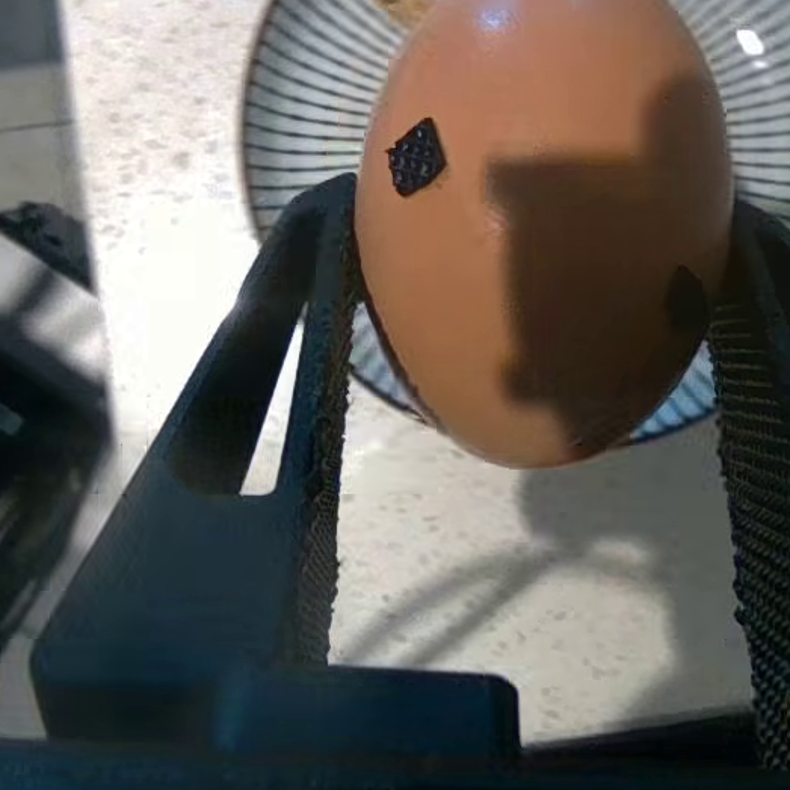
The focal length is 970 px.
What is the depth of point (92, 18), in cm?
31.3
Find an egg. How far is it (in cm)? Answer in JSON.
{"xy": [546, 204], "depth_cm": 9.5}
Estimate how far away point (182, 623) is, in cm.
7.3
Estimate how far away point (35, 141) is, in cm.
112.2
